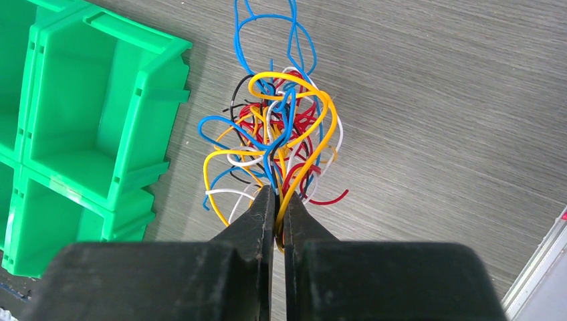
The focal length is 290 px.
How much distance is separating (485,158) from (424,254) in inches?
11.46

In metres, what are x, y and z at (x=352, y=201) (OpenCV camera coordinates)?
(0.071, 0.042, 0.306)

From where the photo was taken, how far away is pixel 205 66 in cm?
31.9

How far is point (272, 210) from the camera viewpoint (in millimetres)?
110

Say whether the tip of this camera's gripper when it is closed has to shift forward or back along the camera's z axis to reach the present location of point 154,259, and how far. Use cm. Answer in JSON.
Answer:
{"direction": "back", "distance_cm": 11.6}

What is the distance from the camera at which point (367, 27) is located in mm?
273

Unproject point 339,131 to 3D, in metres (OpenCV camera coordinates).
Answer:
(0.056, -0.031, 0.294)

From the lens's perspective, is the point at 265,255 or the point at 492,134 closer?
the point at 265,255

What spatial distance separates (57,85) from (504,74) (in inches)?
16.95

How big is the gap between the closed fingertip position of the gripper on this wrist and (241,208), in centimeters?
20.0

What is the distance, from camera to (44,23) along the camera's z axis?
27.4cm

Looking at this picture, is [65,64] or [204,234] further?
[204,234]

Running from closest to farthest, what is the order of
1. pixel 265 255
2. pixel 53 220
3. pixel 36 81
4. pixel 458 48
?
pixel 265 255 < pixel 458 48 < pixel 36 81 < pixel 53 220

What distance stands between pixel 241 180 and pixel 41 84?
21.9cm

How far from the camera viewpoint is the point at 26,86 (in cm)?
28.2

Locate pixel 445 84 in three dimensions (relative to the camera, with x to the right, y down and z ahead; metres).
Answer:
(0.149, -0.071, 0.266)

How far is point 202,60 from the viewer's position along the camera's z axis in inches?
12.56

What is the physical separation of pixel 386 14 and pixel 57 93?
0.340 m

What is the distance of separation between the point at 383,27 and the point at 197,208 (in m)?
0.284

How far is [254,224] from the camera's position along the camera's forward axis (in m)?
0.094

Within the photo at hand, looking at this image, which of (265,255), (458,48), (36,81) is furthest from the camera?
(36,81)

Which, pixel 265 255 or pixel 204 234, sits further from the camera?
pixel 204 234

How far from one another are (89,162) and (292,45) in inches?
10.64

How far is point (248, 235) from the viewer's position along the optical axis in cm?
8.5

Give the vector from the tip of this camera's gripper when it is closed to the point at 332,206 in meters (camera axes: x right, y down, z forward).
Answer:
(0.054, 0.031, 0.163)

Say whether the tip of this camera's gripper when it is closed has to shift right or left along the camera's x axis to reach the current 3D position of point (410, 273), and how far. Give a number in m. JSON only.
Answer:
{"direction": "right", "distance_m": 0.017}

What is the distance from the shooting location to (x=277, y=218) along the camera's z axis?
117mm
